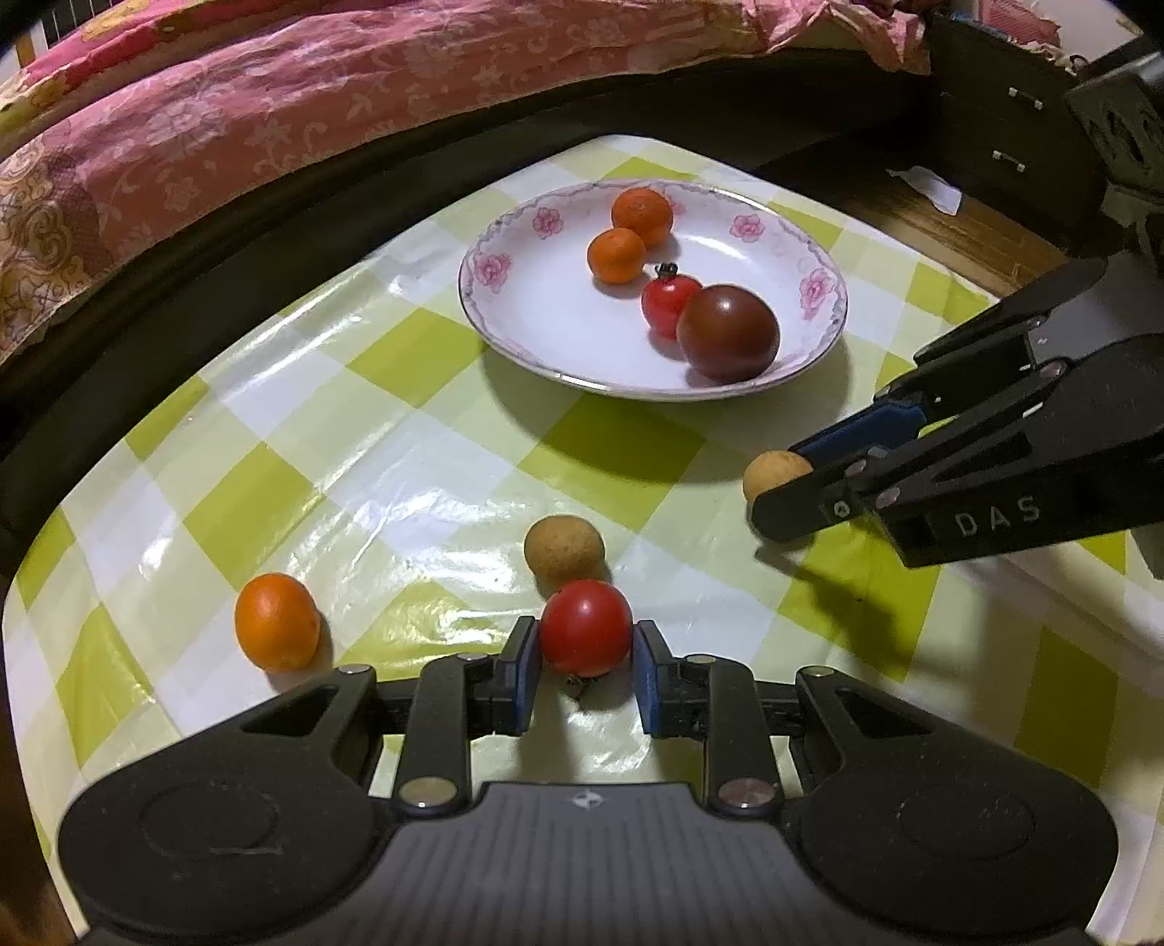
How wide is the red cherry tomato at column 583, row 632, so I know how far to open the claw, in millimetres? Digits only.
Answer: 27
Who's closer to the camera, the white floral plate or the small orange fruit at column 276, row 615?
Answer: small orange fruit
If you measured straight from the small orange fruit at column 276, row 615 to the white floral plate at column 531, row 297 with a ruler, what would you get, in millimetres? Digits only.
Answer: 192
